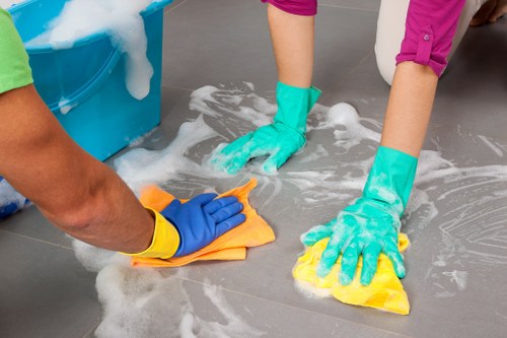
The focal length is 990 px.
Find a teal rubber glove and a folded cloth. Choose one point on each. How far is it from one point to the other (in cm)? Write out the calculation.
Teal rubber glove: at (369, 220), depth ≈ 168.9 cm
Folded cloth: at (221, 244), depth ≈ 169.0 cm
Offset in the image plane ≈ 25.6 cm
Depth offset = 169.0 - 168.9 = 0.1 cm
Distance = √(offset in the image plane² + depth offset²) = √(25.6² + 0.1²) = 25.6 cm
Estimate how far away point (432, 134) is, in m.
2.027
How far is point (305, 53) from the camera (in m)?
1.951
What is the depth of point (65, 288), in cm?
162.6
